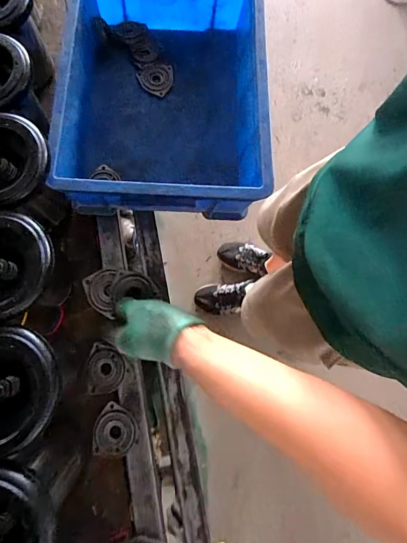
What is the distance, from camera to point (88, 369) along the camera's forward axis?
0.557 m

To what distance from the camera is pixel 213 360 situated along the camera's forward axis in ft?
1.353

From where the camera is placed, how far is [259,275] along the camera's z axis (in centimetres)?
130.7

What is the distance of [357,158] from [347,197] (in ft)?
0.171

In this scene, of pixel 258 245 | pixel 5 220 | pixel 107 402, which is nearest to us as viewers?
pixel 5 220

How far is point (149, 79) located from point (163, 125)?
9.2 cm

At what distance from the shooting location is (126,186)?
1.424 feet

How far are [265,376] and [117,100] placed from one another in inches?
19.29

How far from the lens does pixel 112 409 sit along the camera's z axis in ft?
1.783

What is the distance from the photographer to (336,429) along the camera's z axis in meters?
0.368

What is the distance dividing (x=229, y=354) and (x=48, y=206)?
1.170ft

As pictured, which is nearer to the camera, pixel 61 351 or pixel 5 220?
pixel 5 220

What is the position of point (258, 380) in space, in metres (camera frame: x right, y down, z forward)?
(0.054, 0.106, 0.403)

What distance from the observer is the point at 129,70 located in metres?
0.580

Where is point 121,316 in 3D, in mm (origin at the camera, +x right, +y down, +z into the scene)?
(-105, 52, 461)

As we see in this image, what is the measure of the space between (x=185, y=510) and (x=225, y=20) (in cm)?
77.5

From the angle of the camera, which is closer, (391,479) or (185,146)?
(391,479)

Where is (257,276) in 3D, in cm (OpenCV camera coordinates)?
(18.3, 0.1, 130.6)

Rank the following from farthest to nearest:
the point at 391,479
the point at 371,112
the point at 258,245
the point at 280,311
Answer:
the point at 371,112
the point at 258,245
the point at 280,311
the point at 391,479

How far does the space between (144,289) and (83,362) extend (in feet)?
0.519

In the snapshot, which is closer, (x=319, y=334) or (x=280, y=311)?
(x=319, y=334)

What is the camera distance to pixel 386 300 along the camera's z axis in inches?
12.38

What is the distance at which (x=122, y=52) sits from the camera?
57.3 centimetres
